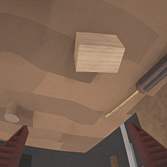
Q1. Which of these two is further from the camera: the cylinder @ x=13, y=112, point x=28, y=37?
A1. The cylinder @ x=13, y=112.

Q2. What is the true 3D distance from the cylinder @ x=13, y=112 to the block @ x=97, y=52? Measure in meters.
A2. About 0.17 meters.

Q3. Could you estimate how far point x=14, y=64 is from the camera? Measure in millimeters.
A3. About 181 millimeters.

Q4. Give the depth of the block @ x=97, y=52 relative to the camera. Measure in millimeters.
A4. About 145 millimeters.

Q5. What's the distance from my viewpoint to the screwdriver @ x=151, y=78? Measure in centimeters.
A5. About 20 centimeters.

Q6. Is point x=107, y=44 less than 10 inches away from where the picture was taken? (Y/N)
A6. Y.

